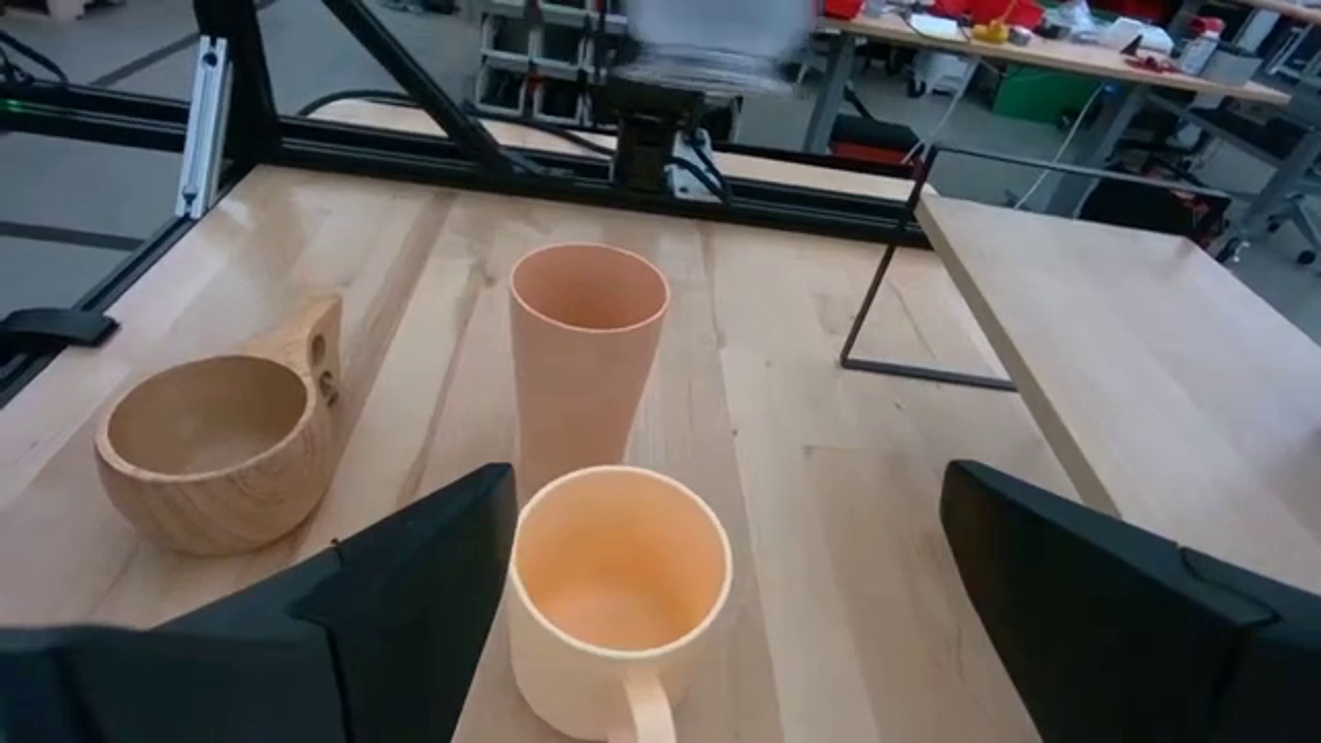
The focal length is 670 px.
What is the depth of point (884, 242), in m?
0.704
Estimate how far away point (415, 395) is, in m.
0.425
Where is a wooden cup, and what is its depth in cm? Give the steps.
Position in the image: (217, 450)
Opposite edges: (206, 359), (286, 532)
Apparent size = sqrt((286 - 206)**2 + (532 - 359)**2) = 191 px
True size ~ 9.8 cm
Distance = focal length * true size / apparent size = 670 * 9.8 / 191 = 34.4 cm
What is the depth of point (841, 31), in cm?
218.5
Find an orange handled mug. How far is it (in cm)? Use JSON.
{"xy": [622, 570], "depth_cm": 31.6}
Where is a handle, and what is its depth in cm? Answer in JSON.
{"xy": [300, 343], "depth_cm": 35.2}
